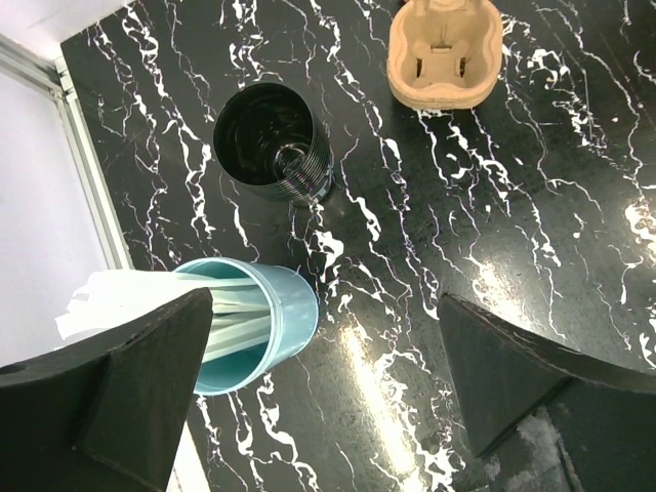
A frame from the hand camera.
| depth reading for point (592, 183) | 0.406 m |
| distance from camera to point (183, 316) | 0.122 m |
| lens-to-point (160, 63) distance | 0.513 m |
